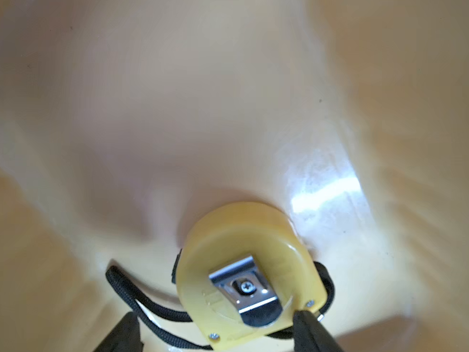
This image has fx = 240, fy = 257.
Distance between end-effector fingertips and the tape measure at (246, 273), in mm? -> 25mm away.
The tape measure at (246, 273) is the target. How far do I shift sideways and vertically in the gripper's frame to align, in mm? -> You'd move 13mm to the right and 20mm up.
